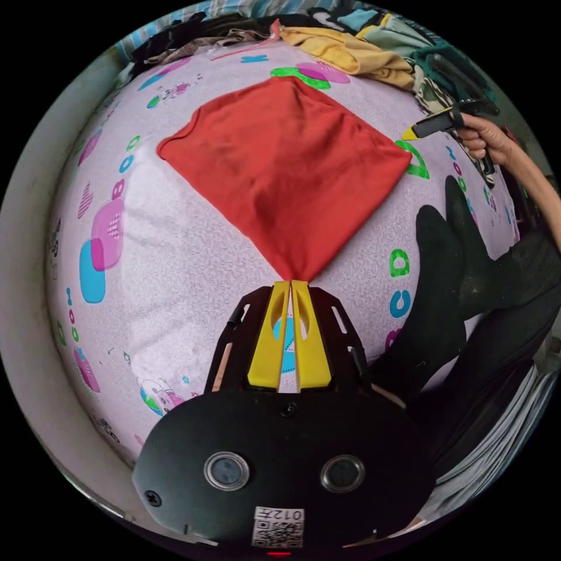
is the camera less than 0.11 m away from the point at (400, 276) No
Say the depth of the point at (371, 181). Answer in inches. Approx. 6.6 in
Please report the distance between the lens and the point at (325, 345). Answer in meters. Approx. 0.076 m
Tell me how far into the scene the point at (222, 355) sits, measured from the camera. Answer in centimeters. Approx. 7.0 cm
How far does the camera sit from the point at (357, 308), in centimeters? Approx. 19.5 cm
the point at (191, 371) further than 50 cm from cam No
